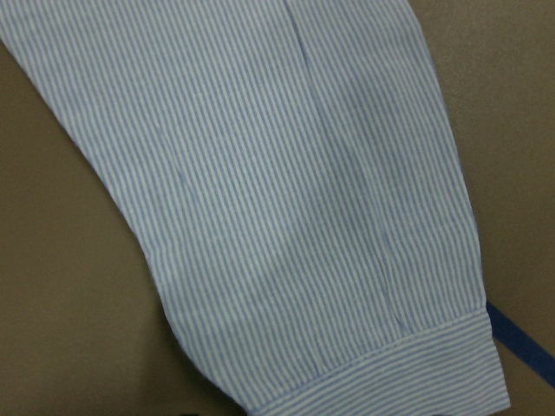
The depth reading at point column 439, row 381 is 0.164 m.
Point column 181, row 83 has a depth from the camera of 0.165 m.
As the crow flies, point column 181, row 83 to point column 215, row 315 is 0.095 m.
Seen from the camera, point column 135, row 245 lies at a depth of 0.160 m.
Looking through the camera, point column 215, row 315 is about 0.159 m away.
